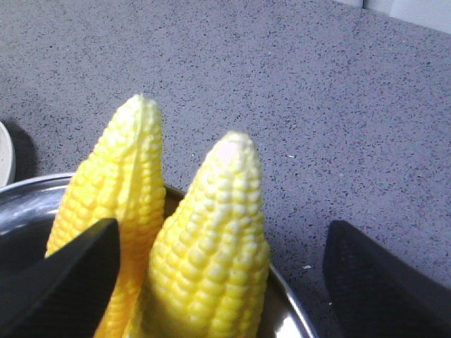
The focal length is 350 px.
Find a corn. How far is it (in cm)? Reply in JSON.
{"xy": [204, 286], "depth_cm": 10.2}
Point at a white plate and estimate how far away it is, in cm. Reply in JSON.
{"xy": [10, 162], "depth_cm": 32.9}
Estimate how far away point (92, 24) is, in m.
0.461
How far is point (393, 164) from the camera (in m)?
0.291
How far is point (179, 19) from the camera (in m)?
0.437
